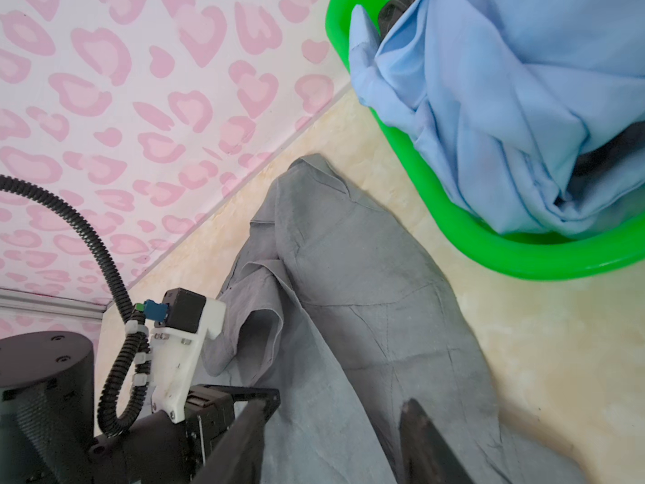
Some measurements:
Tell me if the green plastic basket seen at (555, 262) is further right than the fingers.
yes

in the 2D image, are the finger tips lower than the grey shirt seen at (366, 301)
Yes.

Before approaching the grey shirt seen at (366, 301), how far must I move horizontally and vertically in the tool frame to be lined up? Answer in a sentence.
The in-plane displacement from the gripper axis to the grey shirt seen at (366, 301) amounts to 4.3 centimeters right and 10.5 centimeters down.

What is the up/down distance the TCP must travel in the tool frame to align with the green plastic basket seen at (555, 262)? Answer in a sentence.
The up/down offset of the green plastic basket seen at (555, 262) from the tool axis, in the gripper's frame, is 1.3 centimeters up.

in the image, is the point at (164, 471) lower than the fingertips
Yes.

